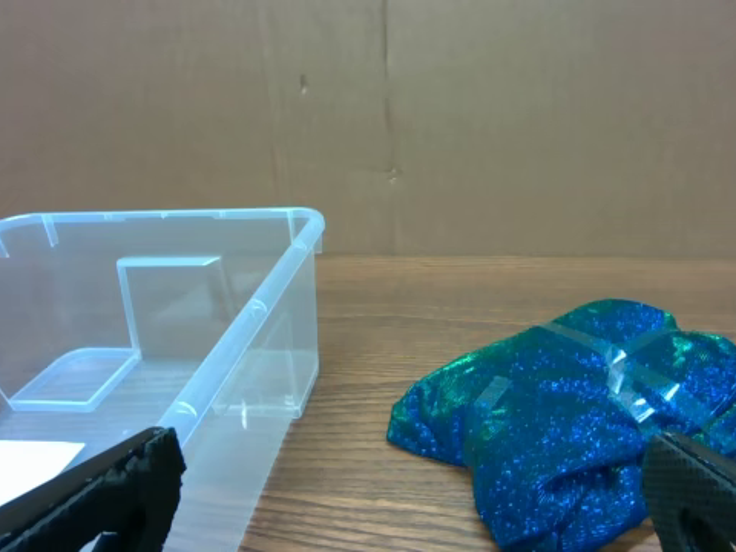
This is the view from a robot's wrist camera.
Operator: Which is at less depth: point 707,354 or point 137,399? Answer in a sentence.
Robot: Point 707,354 is nearer.
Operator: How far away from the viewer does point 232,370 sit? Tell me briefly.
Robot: Looks like 22.7 centimetres.
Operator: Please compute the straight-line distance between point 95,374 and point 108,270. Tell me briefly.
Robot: ~9.3 centimetres
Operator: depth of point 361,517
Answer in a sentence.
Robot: Point 361,517 sits about 30.1 centimetres away.
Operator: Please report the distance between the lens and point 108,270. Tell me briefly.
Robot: 44.9 centimetres.
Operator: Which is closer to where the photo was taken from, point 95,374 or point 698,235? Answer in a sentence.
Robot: I'd say point 95,374.
